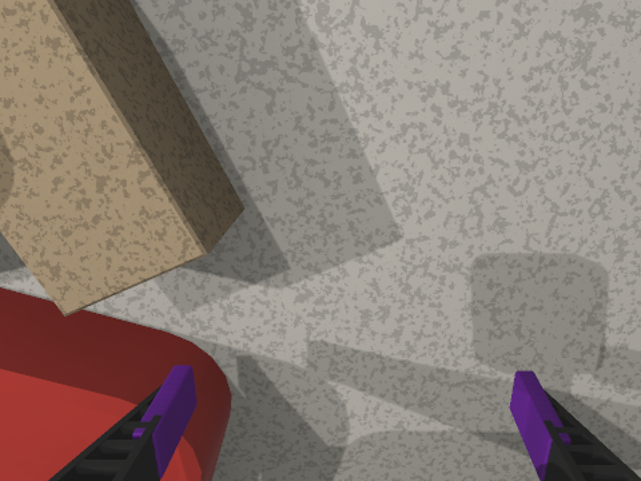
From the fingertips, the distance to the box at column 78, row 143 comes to 97 mm.
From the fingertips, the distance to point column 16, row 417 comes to 133 mm.
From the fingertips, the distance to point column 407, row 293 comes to 38 mm.
